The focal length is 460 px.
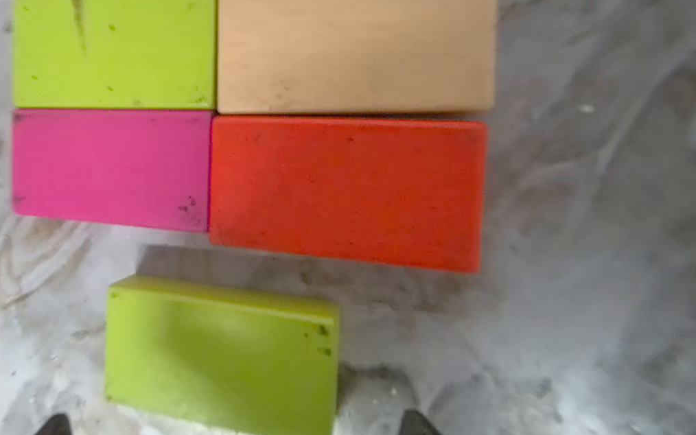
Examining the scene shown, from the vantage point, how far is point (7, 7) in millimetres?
119

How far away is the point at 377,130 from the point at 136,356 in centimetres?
8.0

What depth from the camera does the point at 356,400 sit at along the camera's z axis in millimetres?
126

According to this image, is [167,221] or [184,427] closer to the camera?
[167,221]

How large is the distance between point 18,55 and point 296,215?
0.087 m

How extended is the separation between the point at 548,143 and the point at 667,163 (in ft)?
0.071

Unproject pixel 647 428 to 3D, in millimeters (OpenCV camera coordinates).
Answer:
(61, 41, 121)

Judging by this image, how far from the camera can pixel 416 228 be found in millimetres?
104

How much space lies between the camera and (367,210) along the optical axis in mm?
104

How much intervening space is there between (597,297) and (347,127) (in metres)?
0.064

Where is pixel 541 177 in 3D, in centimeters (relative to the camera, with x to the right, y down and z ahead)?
(4.1, -0.9, 11.6)

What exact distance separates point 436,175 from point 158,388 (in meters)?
0.083

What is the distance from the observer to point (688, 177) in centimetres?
11.4

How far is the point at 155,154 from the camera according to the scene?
106 millimetres

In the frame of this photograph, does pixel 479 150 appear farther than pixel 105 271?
No

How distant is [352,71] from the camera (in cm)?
10.1

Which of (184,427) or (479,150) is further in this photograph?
(184,427)

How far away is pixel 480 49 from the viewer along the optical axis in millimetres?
99

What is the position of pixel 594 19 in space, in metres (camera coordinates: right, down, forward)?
(0.050, -0.040, 0.111)

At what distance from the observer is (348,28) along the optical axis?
0.100 metres
